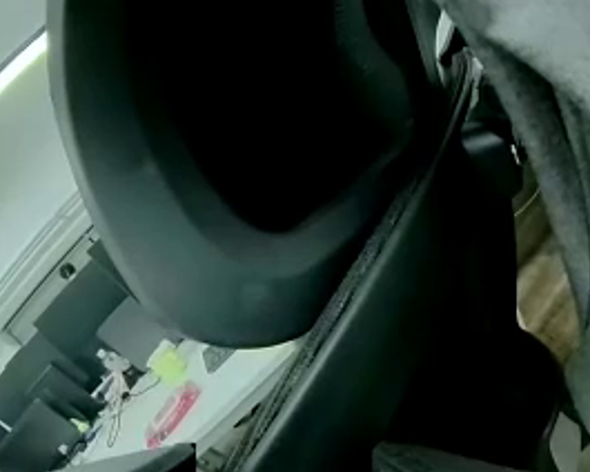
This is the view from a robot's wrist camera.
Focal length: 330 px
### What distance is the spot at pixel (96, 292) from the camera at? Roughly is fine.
Roughly 116 centimeters from the viewpoint.

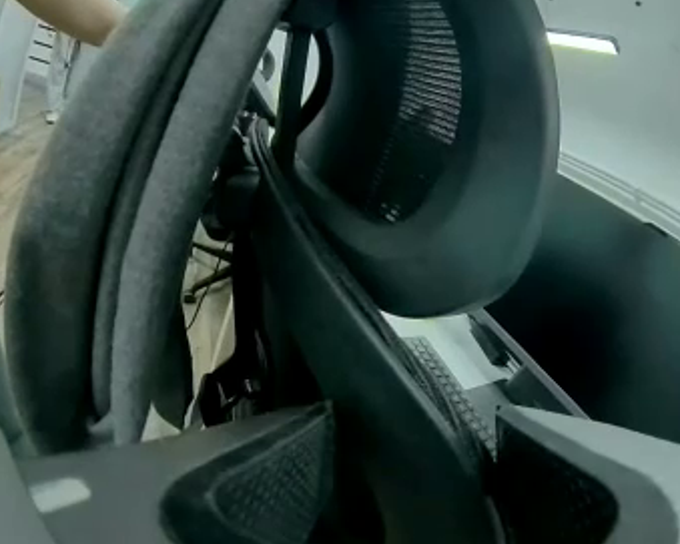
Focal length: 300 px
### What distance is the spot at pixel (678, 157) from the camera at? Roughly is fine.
Roughly 159 centimeters from the viewpoint.

